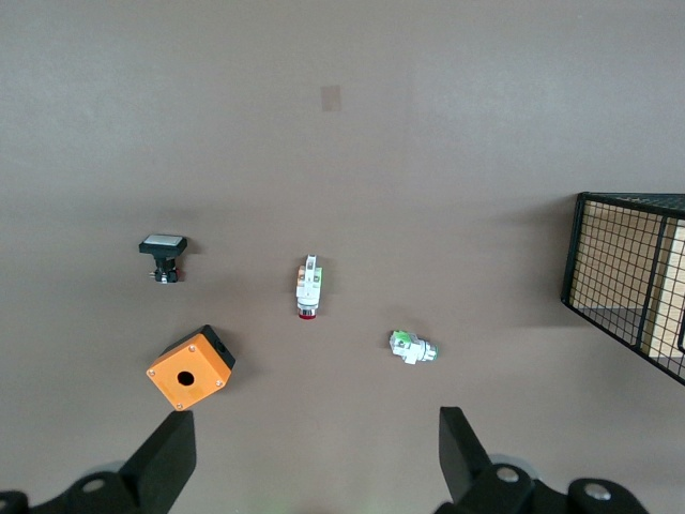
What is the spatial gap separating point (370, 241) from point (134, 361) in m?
0.38

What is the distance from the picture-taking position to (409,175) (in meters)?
0.53

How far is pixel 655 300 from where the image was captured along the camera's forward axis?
42.2cm

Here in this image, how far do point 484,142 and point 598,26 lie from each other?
0.608ft

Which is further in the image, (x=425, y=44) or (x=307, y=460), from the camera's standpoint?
(x=307, y=460)

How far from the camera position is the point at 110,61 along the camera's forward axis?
490 millimetres

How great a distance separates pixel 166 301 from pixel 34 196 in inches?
8.31

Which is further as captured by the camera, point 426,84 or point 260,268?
point 260,268

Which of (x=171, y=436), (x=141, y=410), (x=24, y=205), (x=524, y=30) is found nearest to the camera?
(x=171, y=436)

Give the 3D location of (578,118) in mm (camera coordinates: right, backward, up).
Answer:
(294, -520, 181)

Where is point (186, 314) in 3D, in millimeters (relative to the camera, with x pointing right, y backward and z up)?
(-222, -579, -74)

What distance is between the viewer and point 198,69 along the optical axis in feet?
1.62

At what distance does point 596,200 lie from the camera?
1.685 ft

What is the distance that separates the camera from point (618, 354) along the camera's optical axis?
61.2cm

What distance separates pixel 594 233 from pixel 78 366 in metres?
0.73

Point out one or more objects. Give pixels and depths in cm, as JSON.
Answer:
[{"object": "red button", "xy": [307, 289], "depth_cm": 53.5}, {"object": "green-capped button", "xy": [412, 346], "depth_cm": 56.0}, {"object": "black-and-white button", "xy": [164, 258], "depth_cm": 53.0}, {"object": "orange box", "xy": [191, 368], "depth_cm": 52.8}]

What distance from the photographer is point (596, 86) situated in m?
0.51

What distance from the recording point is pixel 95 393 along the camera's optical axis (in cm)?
60.8
